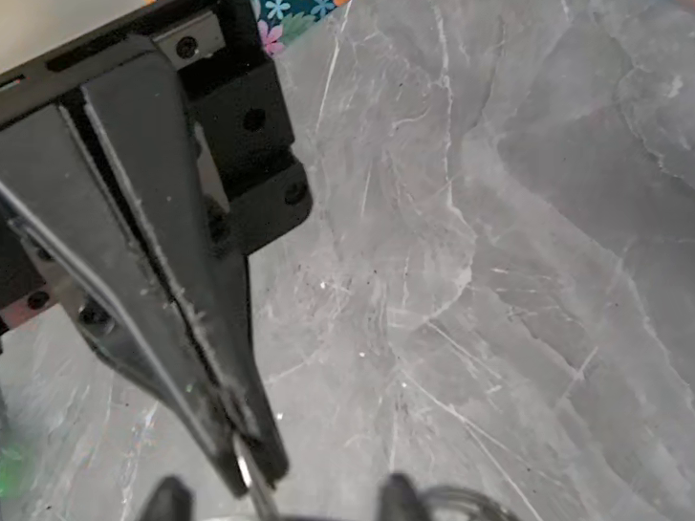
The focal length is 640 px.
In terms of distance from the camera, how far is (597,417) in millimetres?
433

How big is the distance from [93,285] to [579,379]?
0.387 m

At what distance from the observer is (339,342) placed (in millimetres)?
514

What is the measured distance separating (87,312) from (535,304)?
1.311 feet

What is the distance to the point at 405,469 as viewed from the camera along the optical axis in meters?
0.451

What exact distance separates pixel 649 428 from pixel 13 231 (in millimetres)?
390

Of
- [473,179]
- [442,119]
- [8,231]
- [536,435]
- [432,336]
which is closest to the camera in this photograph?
[8,231]

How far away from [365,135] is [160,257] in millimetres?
525

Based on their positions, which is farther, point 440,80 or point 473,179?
point 440,80

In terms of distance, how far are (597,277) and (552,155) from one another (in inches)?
4.47

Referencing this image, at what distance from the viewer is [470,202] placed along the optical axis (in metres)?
0.546

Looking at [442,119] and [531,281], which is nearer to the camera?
[531,281]

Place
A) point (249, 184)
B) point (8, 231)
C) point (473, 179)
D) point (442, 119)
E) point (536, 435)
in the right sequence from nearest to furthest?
point (8, 231) → point (249, 184) → point (536, 435) → point (473, 179) → point (442, 119)

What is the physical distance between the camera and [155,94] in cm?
13.3

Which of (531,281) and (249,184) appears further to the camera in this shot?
(531,281)

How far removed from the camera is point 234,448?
0.357ft

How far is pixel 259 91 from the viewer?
0.560ft

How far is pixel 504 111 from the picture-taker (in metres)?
0.588

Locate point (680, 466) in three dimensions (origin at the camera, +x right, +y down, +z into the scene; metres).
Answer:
(0.182, 0.102, 0.408)

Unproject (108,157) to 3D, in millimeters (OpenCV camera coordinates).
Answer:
(-49, -20, 126)

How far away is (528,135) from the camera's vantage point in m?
0.566

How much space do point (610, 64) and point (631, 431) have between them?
1.006 ft

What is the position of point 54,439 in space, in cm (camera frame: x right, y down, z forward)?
(-24.7, 13.8, 54.8)
